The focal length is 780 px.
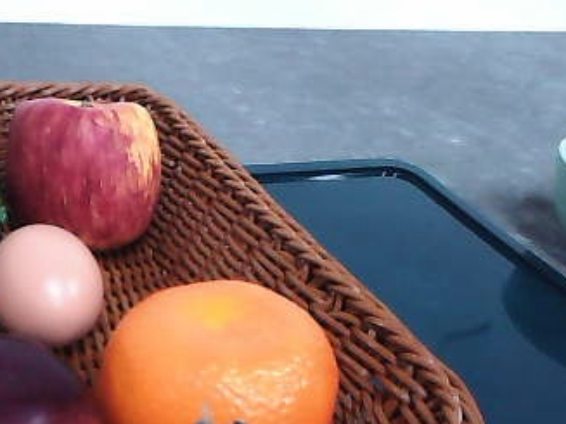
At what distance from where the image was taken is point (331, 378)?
0.788 feet

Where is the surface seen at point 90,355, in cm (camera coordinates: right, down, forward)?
(-7.7, 5.7, 30.7)

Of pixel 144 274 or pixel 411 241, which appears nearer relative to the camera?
pixel 144 274

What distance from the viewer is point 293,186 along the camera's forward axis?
500 mm

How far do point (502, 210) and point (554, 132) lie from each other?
0.653 ft

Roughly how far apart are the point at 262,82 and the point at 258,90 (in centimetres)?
2.8

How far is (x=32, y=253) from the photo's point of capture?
29.4 cm

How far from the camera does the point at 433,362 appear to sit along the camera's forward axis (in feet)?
0.828

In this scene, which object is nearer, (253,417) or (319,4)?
(253,417)

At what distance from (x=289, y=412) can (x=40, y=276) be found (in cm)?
11.5

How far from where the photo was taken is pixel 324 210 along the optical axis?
477mm

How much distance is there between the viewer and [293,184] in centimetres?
50.2

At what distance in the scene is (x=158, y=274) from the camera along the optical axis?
36.7 centimetres

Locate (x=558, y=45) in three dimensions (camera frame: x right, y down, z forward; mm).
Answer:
(333, -201, 1003)

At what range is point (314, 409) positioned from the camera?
230 millimetres

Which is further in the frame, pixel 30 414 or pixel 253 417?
pixel 253 417

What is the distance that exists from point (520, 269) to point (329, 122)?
21.9 cm
